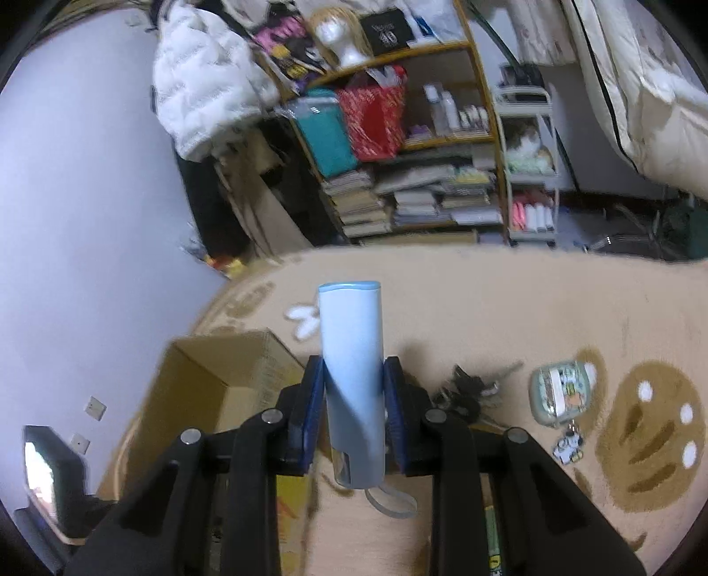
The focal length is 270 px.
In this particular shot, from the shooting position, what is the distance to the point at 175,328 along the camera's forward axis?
1067mm

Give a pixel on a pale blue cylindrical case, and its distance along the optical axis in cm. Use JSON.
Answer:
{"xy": [351, 377], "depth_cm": 11.0}

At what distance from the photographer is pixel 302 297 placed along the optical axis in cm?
41.5

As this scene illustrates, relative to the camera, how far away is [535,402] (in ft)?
0.592

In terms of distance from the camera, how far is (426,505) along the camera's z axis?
167 millimetres

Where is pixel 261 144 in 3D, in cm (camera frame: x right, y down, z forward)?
(-36.5, -58.9, 91.3)

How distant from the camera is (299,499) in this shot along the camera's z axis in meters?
0.181

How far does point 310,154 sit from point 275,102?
0.246 metres

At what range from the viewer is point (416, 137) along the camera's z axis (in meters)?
0.824

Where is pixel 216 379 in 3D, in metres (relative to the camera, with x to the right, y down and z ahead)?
(-0.170, 0.106, 0.296)

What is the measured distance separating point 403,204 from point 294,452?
1.022 metres

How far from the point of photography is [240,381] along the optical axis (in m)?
0.299

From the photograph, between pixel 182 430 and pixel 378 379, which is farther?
pixel 182 430

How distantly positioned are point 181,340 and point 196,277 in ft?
3.507

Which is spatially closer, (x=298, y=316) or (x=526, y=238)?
(x=298, y=316)

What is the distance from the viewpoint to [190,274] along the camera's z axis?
111.1 cm

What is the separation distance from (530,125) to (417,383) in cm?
100.1

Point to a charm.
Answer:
[568, 447]
